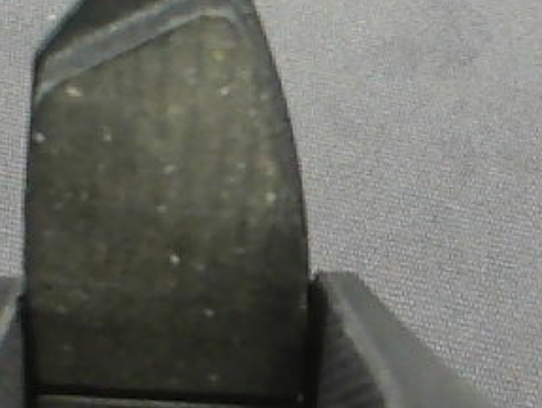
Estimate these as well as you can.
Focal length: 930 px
The distance from the camera to the point at (384, 340) is 0.101 metres.
In camera coordinates, the point at (399, 327) has a depth of 0.104 metres.
The depth of the point at (210, 12) is 0.106 metres.
From the viewpoint of this photo, the point at (21, 114) is 0.370 metres away.
The estimated depth of the point at (408, 284) from the camera is 0.345 metres.
Looking through the camera, the point at (195, 31) is about 0.106 metres away.
From the viewpoint of this photo, the point at (344, 203) is 0.361 metres away.
